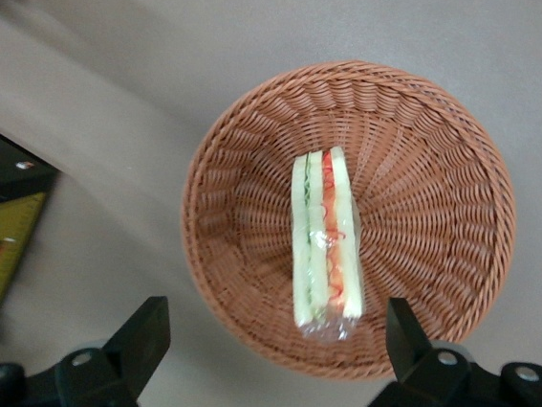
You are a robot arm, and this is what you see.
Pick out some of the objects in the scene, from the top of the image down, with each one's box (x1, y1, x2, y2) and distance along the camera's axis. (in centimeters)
1. brown wicker basket: [183, 61, 515, 379]; 35.0 cm
2. black and yellow box: [0, 135, 57, 303]; 35.5 cm
3. wrapped sandwich: [292, 147, 364, 341]; 27.1 cm

